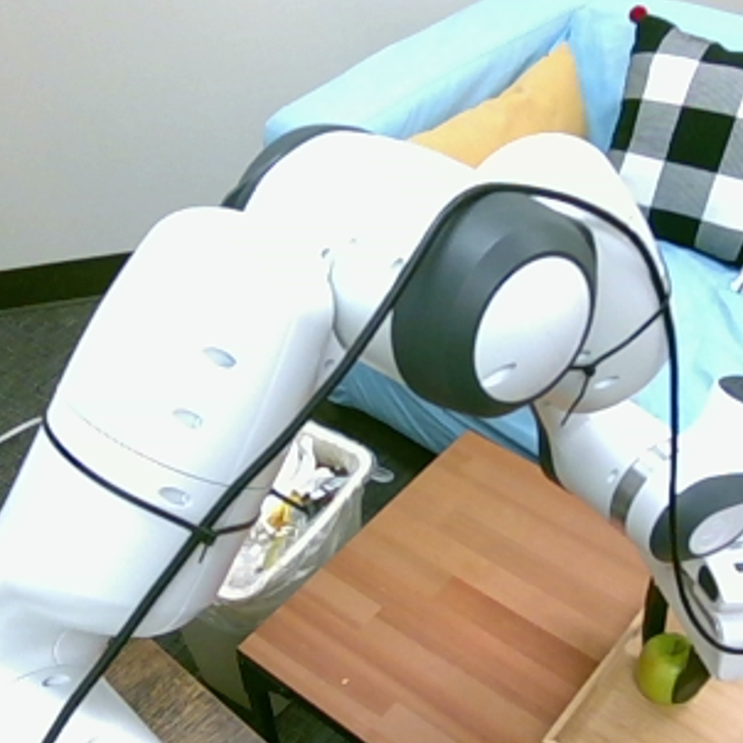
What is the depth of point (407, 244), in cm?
43.0
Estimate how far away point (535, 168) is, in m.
0.512
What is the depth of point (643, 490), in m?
0.764
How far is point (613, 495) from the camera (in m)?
0.786
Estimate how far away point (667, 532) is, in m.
0.755
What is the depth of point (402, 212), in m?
0.439
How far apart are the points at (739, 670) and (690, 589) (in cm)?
8.8
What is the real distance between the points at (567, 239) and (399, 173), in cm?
8.6
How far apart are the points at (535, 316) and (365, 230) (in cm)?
9.0
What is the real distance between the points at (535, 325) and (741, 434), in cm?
41.1
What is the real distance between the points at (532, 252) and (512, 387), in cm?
6.1
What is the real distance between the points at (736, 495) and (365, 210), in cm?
43.8
